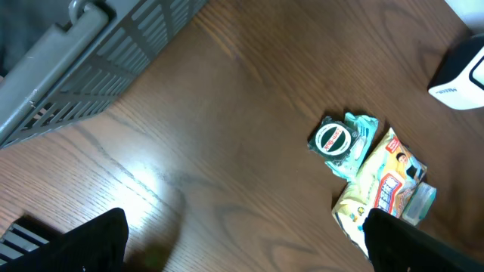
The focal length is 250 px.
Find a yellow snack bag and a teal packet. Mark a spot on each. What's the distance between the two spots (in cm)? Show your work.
Yellow snack bag: pixel (392, 171), depth ~ 43.5 cm
Teal packet: pixel (361, 123), depth ~ 42.0 cm
Difference in the image plane ~ 10.5 cm
Depth difference = 43.5 - 42.0 = 1.5 cm
Total distance = sqrt(difference in the image plane**2 + depth difference**2) = sqrt(10.5**2 + 1.5**2) = 10.6 cm
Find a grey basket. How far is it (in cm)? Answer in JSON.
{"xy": [42, 82], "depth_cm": 12.1}
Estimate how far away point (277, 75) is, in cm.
41.9
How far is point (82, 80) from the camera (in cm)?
19.2
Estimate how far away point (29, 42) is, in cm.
34.1
